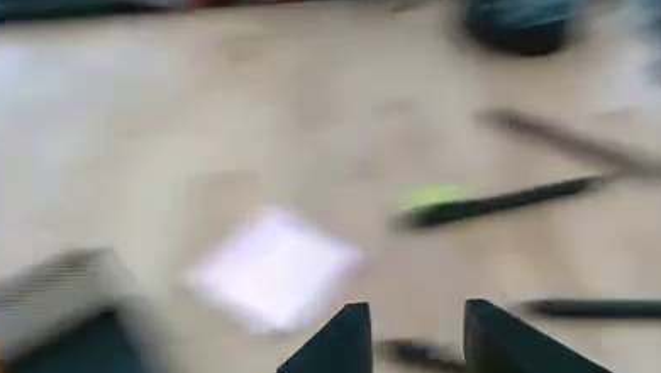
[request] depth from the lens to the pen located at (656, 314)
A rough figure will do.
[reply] 290 millimetres.
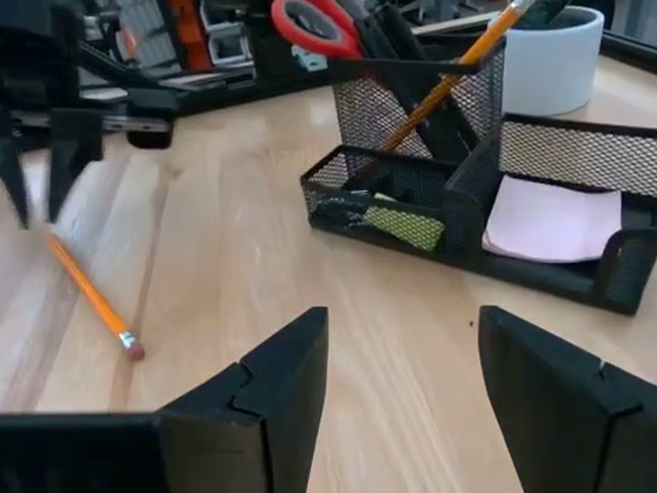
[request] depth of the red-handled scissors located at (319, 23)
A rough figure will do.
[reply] 287 millimetres.
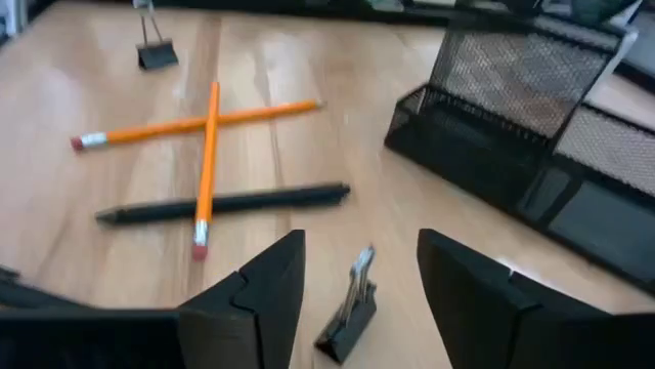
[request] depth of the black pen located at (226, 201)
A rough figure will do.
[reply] 192 millimetres.
